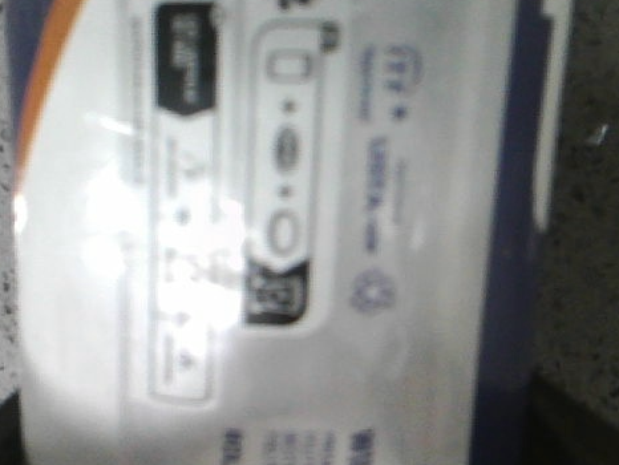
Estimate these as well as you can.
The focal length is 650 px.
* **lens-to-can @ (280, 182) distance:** 6.3cm
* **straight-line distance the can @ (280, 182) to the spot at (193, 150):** 0.9cm
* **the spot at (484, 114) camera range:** 6.6cm
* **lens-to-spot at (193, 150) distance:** 6.2cm
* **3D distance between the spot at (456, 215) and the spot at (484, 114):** 1.0cm
